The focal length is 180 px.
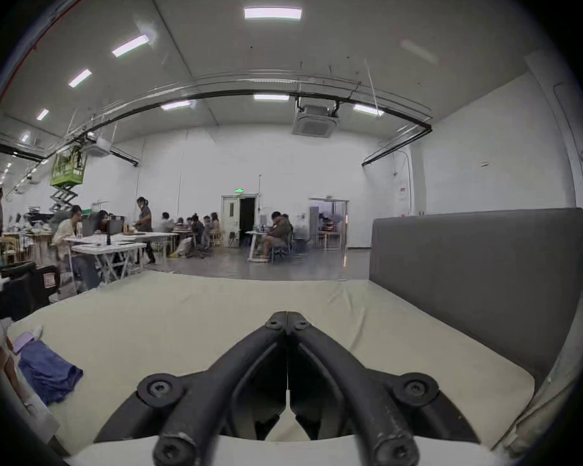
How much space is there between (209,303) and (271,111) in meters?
7.215

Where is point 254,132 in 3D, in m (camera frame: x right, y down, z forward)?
(-1.544, -4.243, 6.906)

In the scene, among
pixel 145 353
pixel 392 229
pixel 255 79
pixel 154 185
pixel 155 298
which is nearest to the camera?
pixel 145 353

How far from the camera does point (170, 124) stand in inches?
232.07

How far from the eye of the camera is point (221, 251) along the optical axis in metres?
5.740

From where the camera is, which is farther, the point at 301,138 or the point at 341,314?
the point at 301,138

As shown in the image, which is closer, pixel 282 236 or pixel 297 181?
pixel 282 236

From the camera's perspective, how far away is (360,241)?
24.784 feet

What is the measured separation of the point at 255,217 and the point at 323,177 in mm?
3209

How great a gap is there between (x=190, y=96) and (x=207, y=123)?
2986mm

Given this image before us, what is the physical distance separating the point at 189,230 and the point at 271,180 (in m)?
3.835

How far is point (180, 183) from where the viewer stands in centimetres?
661.0

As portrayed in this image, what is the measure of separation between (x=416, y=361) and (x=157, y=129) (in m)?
9.945

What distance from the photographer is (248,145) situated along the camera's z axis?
691.0 cm

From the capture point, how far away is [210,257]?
4747 mm

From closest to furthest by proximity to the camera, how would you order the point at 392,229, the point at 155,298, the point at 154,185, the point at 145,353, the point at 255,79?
1. the point at 145,353
2. the point at 155,298
3. the point at 392,229
4. the point at 255,79
5. the point at 154,185

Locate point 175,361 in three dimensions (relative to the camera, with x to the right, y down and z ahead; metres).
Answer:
(-0.357, 0.401, 0.404)

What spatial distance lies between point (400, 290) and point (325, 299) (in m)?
0.483

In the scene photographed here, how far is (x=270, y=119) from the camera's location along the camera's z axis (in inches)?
260.35

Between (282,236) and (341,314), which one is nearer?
(341,314)

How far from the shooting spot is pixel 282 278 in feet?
10.745

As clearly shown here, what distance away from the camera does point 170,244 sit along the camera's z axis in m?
4.449

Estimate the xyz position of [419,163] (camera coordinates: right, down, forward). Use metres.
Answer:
(5.522, -2.954, 6.314)
